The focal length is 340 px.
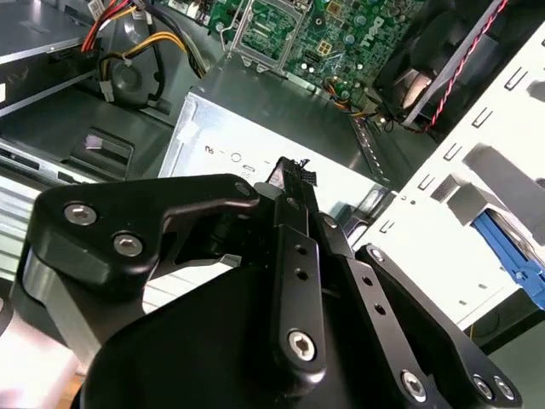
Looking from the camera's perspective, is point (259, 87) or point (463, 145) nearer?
point (463, 145)

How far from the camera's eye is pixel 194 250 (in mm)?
103

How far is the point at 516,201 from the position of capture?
297 millimetres

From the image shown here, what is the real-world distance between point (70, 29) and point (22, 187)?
0.147 m

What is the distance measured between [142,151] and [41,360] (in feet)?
0.883

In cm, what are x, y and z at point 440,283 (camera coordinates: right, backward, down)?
(24.2, -47.7, 11.5)

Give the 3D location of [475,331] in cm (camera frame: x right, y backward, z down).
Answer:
(105.0, -171.2, 65.8)

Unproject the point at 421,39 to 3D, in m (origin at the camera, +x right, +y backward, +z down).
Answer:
(0.099, -0.218, -0.107)

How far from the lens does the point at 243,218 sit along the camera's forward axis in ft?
0.364

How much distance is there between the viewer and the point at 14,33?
0.229m

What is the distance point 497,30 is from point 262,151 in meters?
0.136

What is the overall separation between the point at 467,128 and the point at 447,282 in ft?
1.197

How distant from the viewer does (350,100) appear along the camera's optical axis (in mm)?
325

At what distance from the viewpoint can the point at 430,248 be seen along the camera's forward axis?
0.443 m

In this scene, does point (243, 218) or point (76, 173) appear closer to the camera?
point (243, 218)

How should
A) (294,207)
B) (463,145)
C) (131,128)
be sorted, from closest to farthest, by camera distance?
1. (294,207)
2. (463,145)
3. (131,128)

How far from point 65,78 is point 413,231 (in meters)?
0.409

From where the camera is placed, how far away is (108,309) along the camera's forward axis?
0.068 m

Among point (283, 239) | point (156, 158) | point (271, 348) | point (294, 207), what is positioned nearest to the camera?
point (271, 348)

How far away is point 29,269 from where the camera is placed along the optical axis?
0.073 meters

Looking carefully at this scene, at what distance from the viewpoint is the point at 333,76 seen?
0.313 meters

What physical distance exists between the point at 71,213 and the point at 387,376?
0.241ft

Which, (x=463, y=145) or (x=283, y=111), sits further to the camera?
(x=283, y=111)
